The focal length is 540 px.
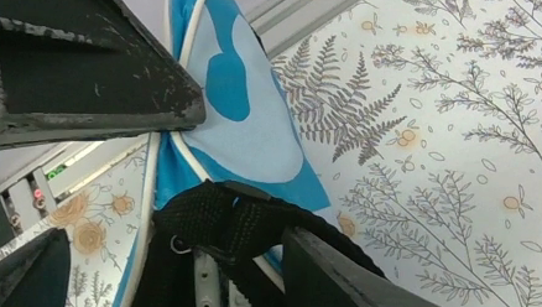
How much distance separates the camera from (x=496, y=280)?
1.138 feet

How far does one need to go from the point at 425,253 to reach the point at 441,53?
15.5cm

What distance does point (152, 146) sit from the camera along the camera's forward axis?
0.16m

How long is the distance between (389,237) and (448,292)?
4.9 cm

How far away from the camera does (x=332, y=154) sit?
1.341 feet

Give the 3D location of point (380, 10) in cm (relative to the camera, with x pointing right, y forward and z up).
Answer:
(8.6, 46.0, 11.6)

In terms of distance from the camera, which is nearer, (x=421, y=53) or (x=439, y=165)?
(x=439, y=165)

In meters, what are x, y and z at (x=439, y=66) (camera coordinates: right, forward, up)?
(0.122, 0.424, 0.064)

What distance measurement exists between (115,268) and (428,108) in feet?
0.86

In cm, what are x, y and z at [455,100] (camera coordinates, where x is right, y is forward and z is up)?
(12.8, 40.8, 3.7)

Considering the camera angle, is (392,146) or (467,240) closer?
(467,240)

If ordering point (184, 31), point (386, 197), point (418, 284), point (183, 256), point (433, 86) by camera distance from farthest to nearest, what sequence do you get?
point (433, 86), point (386, 197), point (418, 284), point (184, 31), point (183, 256)

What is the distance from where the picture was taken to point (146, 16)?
0.49 metres

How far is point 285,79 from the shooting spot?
44.8 centimetres

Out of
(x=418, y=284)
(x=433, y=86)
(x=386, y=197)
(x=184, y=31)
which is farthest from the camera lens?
(x=433, y=86)

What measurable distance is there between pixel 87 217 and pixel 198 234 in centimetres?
31.4

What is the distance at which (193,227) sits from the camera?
0.14 metres

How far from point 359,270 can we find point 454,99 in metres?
0.32

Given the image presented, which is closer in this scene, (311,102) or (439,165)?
(439,165)

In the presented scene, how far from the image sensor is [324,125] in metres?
0.42

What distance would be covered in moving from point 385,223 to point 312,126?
0.307 ft

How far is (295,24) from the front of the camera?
48.8 cm

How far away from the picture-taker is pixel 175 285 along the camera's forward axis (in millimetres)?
151
